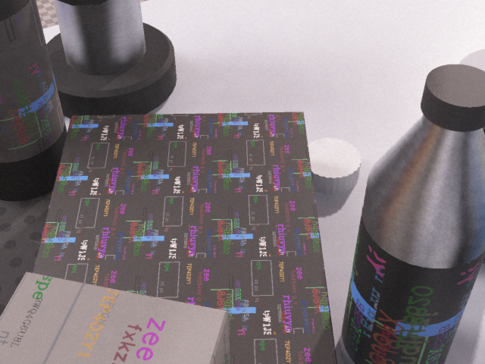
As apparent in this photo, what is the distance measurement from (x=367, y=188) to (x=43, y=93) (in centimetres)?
25.6

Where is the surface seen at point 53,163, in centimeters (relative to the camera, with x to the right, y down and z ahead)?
(-14.2, -1.4, 51.9)

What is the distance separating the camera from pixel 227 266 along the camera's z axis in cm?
39.7

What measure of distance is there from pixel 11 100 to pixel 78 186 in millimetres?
77

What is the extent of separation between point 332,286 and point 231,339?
0.406 ft

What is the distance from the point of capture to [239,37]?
0.684m

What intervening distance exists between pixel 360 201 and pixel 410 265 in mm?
199

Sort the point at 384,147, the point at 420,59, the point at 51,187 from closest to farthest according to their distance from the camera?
the point at 51,187 < the point at 384,147 < the point at 420,59

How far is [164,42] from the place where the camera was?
2.014ft

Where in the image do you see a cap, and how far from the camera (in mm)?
(333,165), 526 mm

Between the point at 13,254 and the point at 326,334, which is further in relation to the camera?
the point at 13,254

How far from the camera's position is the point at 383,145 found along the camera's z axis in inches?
22.39

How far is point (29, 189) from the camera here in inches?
20.42

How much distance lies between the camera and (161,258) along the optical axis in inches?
15.82

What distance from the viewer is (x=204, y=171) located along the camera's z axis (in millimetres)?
454

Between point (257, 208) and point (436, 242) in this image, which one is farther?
point (257, 208)

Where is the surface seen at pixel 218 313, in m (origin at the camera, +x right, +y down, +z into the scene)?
(-0.008, 0.042, 0.222)

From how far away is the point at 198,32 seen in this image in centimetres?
69.1
